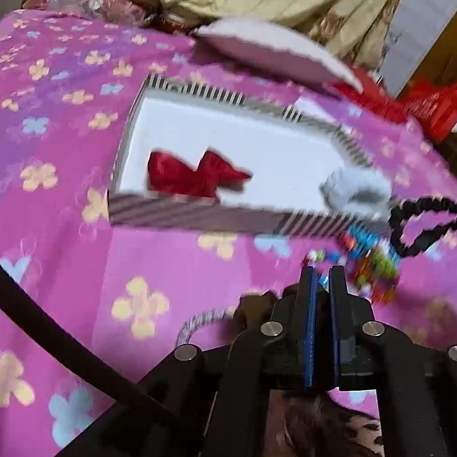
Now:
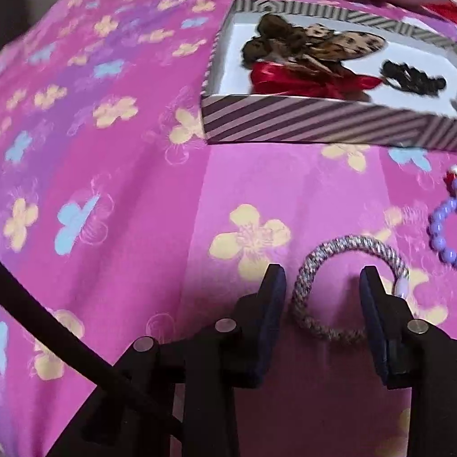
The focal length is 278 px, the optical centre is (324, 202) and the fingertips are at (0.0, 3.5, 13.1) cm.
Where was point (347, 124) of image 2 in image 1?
[219, 218]
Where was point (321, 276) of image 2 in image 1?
[195, 340]
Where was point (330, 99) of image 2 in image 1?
[206, 199]
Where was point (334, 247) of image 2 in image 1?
[203, 318]
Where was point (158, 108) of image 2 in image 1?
[74, 184]
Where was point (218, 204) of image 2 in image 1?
[118, 275]
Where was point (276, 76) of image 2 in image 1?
[167, 172]
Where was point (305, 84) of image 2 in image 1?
[189, 181]
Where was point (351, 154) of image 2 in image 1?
[220, 244]
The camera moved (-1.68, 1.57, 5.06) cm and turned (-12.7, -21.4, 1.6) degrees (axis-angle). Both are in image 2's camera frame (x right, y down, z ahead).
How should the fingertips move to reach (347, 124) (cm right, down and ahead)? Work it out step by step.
Match in image 1: (219, 218)
Lens distortion: too large to triangulate
Depth: about 17.3 cm
Right of the camera: about 1.5 cm
Down from the camera: about -5.0 cm
Offset = (right, down, depth) - fingertips = (1.5, -5.0, 17.3) - (0.0, 3.5, 13.1) = (1.5, -8.5, 4.2) cm
Would the fingertips close on that exact spot? no
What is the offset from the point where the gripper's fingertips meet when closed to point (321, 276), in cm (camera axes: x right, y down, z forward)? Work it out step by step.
Match in image 1: (195, 340)
Lens distortion: too large to triangulate
Depth: about 13.3 cm
Right of the camera: about -0.1 cm
Down from the camera: about 3.7 cm
Offset = (right, down, depth) - fingertips = (-0.1, 3.7, 13.3) - (0.0, 3.5, 13.1) = (-0.1, 0.2, 0.2) cm
Would the fingertips close on that exact spot? yes
